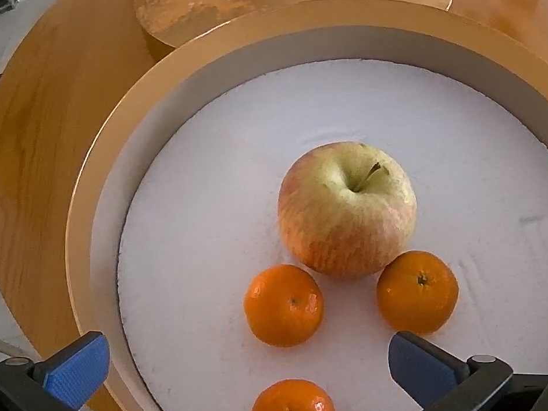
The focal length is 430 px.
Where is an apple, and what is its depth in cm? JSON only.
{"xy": [347, 201], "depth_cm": 21.8}
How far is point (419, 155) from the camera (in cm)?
30.8
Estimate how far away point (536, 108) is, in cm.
28.7
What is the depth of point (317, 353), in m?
0.25
